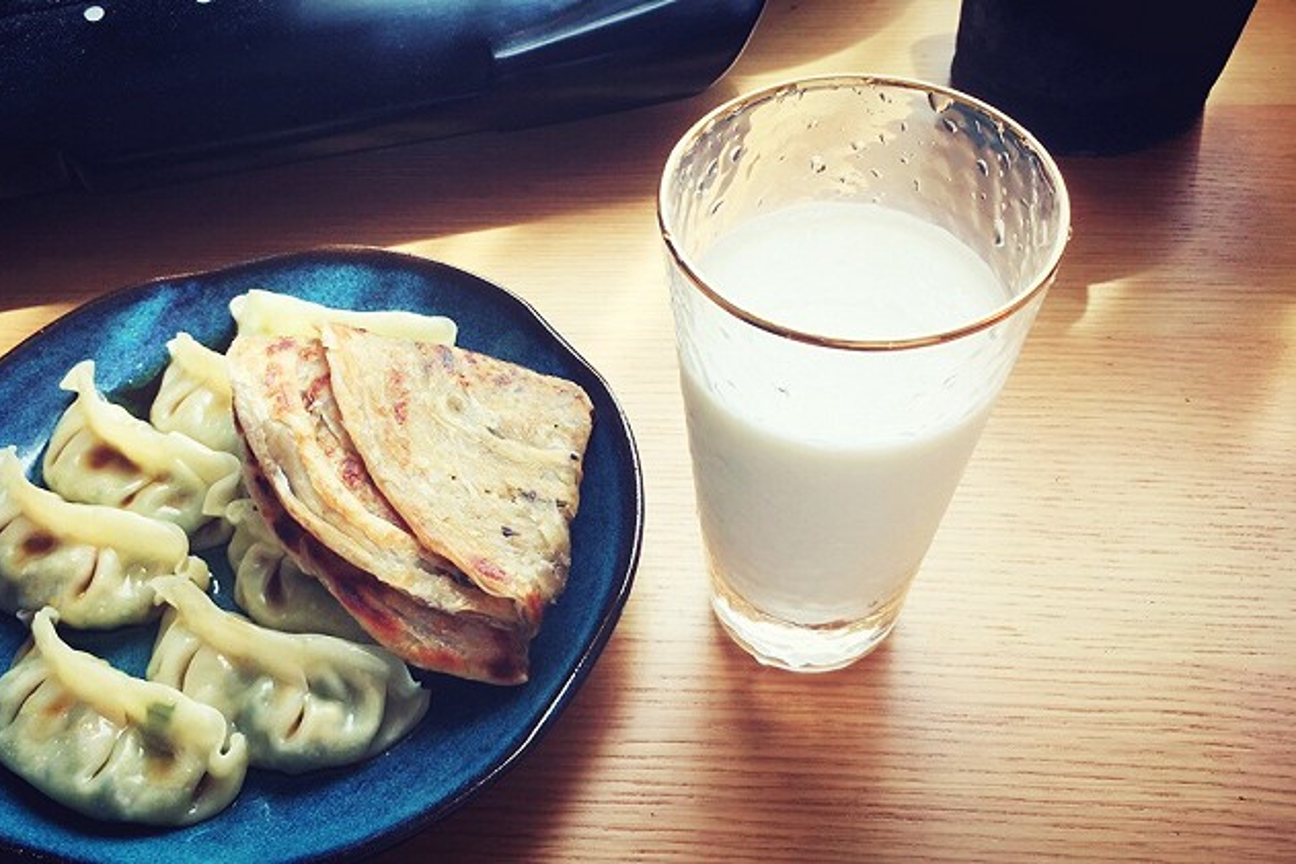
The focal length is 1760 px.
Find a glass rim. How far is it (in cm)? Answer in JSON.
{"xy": [849, 341], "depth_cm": 31.7}
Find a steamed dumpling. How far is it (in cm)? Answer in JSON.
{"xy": [284, 684], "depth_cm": 40.6}
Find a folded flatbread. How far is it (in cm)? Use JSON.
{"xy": [469, 454], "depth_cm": 42.4}
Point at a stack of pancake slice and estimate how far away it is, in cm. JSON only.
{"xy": [417, 487], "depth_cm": 40.8}
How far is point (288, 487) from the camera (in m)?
0.411
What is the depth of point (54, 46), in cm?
50.0
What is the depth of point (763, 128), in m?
0.371
